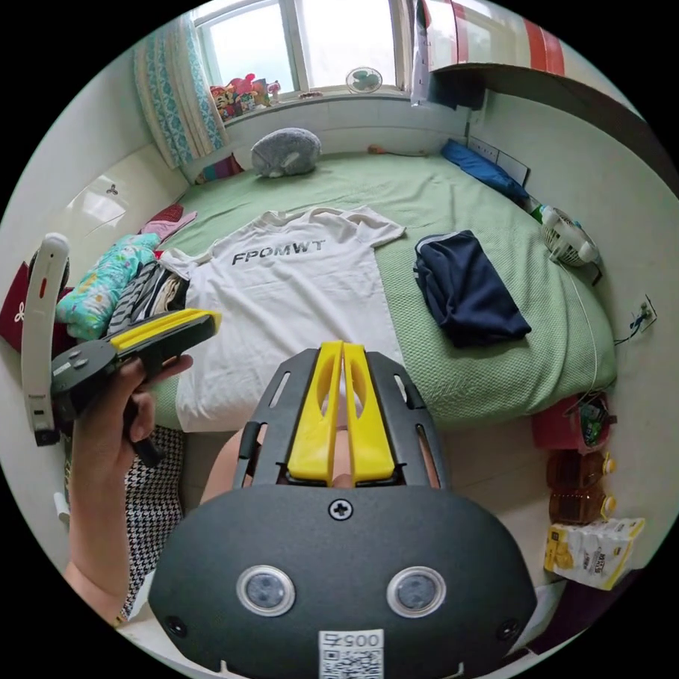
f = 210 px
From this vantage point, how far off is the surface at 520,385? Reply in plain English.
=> From where the picture was taken, the surface at 520,385 is about 341 millimetres away.
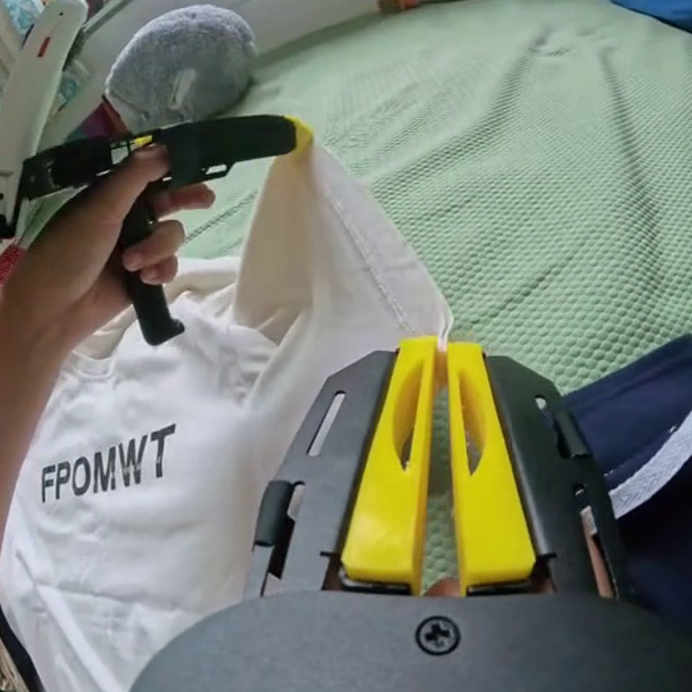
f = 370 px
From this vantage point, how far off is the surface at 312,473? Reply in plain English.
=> From where the picture was taken, the surface at 312,473 is about 79 millimetres away.
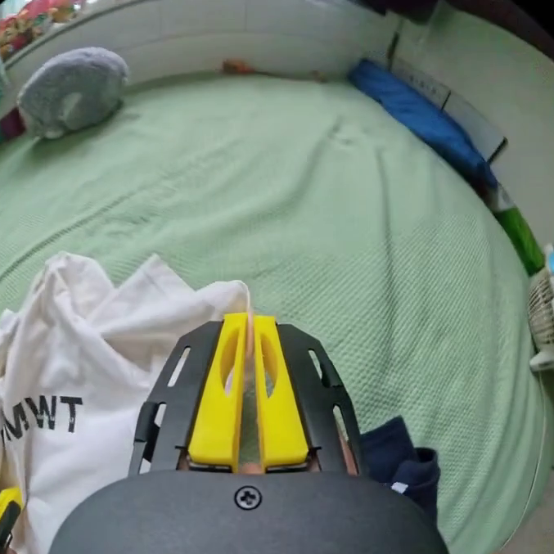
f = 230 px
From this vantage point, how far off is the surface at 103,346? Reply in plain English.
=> From where the picture was taken, the surface at 103,346 is about 180 millimetres away.
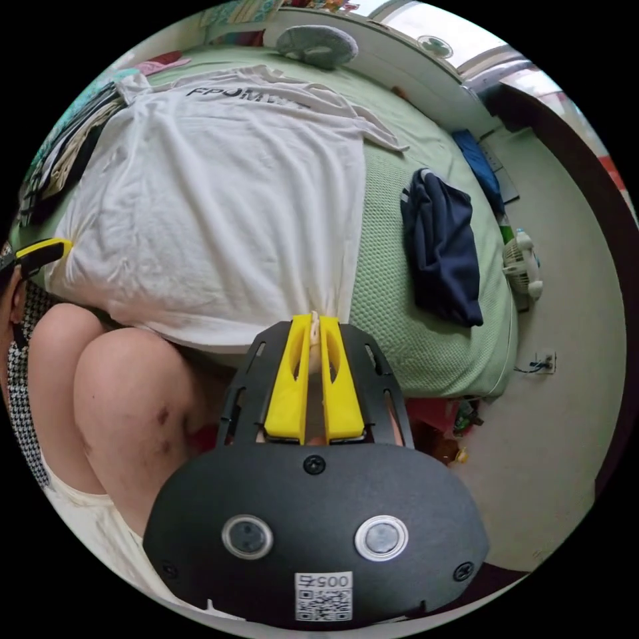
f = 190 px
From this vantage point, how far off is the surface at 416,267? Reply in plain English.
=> From where the picture was taken, the surface at 416,267 is about 230 millimetres away.
